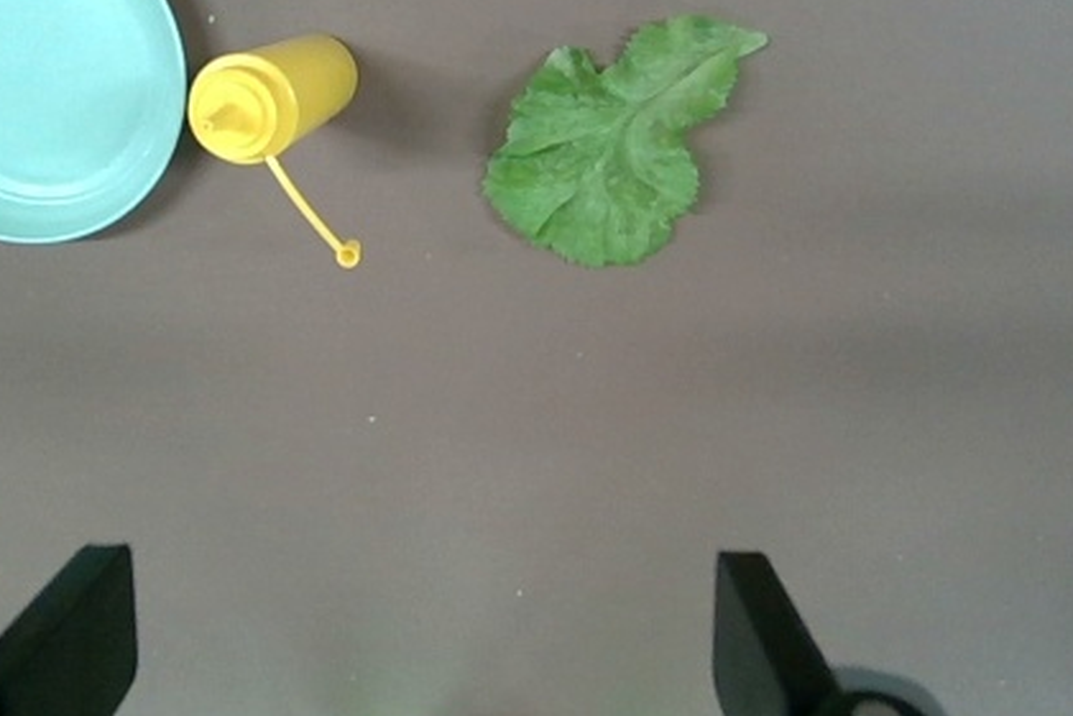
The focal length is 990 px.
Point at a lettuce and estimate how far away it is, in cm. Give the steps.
Location: (616, 139)
Opposite edges: (559, 253), (661, 22)
Size in the image = √((661 - 559)² + (253 - 22)²) = 253 px
True size ≈ 14.1 cm
Distance = focal length × true size / size in the image = 990 × 14.1 / 253 = 55.2 cm
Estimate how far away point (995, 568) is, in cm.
61.3
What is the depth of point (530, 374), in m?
0.598
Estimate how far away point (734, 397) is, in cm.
59.3
